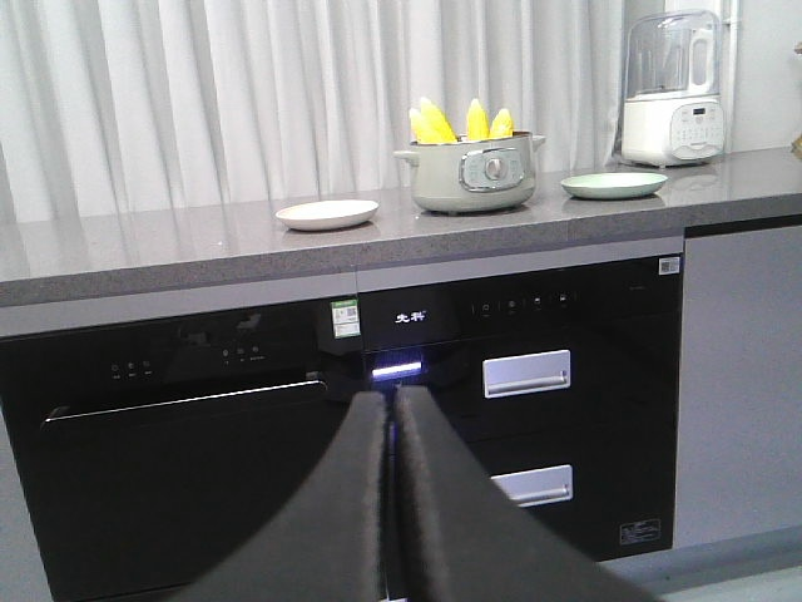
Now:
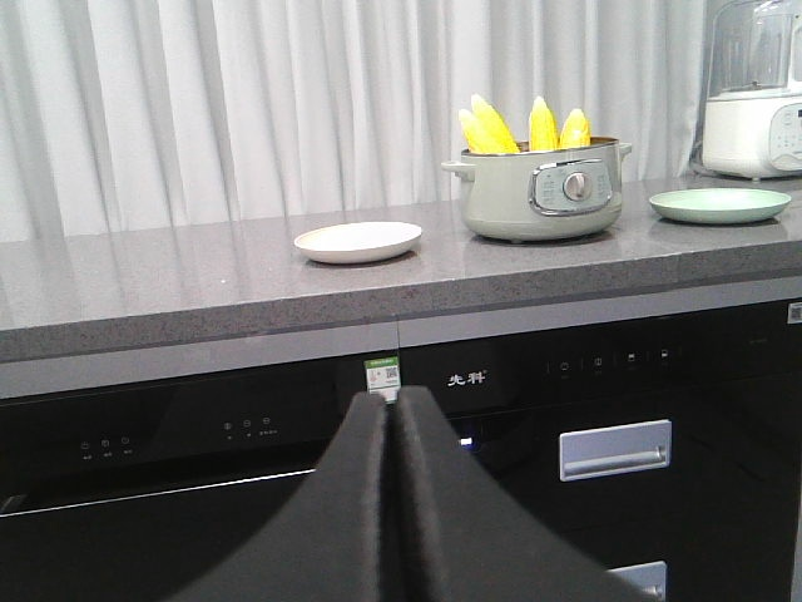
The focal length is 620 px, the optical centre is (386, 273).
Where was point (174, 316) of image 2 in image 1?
[184, 266]
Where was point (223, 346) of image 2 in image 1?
[222, 290]
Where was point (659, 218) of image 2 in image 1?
[570, 197]
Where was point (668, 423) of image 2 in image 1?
[568, 352]
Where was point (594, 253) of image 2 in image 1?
[508, 220]
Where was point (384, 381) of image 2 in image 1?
[346, 318]
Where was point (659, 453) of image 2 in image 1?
[563, 377]
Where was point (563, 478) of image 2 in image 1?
[487, 396]
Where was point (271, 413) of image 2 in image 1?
[259, 343]
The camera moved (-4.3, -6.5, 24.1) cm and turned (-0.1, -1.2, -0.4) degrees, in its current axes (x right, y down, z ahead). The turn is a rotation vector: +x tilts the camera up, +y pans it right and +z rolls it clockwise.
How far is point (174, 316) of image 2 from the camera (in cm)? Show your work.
In image 1: (184, 266)
Lens distortion: small
With the camera's turn undone = (184, 266) rotated by (0.1, 1.2, 0.4) degrees = (198, 264)
Parallax in y = 264 − 316 = -52 px
Pixels from centre = 264 − 273 = -9 px
Depth = (focal length × move down − pixels from centre × move ahead) / parallax = (620 × (-6.5) − (-9) × 24.1) / (-52) = (-4030 − (-216.9)) / (-52) = -3813.1 / (-52) = 73.3 cm
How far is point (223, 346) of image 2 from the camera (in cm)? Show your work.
In image 1: (222, 290)
Lens distortion: small
With the camera's turn undone = (222, 290) rotated by (0.1, 1.2, 0.4) degrees = (236, 288)
Parallax in y = 288 − 346 = -58 px
Pixels from centre = 288 − 273 = 15 px
Depth = (focal length × move down − pixels from centre × move ahead) / parallax = (620 × (-6.5) − 15 × 24.1) / (-58) = (-4030 − 361.5) / (-58) = -4391.5 / (-58) = 75.7 cm
